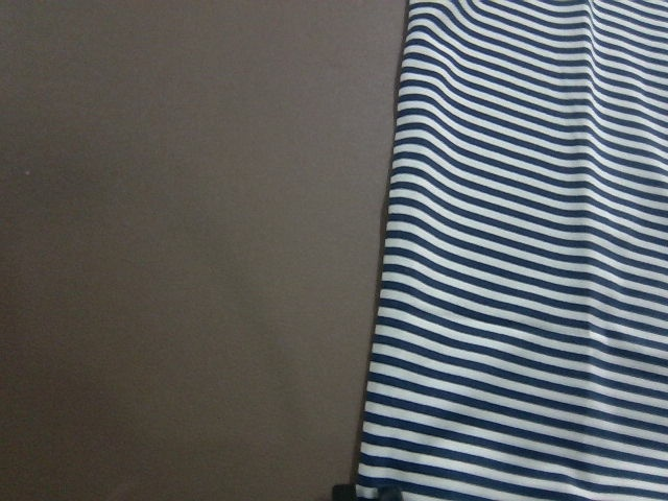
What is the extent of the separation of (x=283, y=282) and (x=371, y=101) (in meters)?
0.080

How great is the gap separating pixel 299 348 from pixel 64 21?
0.147 m

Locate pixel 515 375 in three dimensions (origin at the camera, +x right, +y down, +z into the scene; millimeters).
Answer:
(64, 44, 173)

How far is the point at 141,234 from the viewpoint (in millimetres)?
164

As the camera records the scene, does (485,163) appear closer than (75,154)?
No

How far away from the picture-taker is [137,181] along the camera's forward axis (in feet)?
0.551

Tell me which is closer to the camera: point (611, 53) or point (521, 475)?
point (521, 475)

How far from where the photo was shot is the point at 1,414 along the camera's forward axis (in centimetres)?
14.4

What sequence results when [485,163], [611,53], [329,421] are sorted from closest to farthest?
[329,421] → [485,163] → [611,53]

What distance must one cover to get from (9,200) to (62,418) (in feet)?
0.237

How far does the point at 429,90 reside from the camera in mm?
194

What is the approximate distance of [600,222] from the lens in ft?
0.629

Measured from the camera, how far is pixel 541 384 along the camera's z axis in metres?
0.175

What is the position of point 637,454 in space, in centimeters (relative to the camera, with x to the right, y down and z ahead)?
(10.9, 7.3, 17.4)

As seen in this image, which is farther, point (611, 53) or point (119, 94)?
point (611, 53)

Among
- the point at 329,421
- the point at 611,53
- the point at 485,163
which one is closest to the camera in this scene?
the point at 329,421

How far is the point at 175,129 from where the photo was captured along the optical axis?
0.574ft

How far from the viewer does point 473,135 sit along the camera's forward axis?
0.194 metres

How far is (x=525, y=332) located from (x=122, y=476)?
143 mm

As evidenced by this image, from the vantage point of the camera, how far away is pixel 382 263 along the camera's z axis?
17.7cm

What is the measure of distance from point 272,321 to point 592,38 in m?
0.186

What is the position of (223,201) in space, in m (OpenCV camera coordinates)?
(-0.039, -0.018, 0.172)

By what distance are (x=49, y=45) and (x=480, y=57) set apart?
0.167 meters
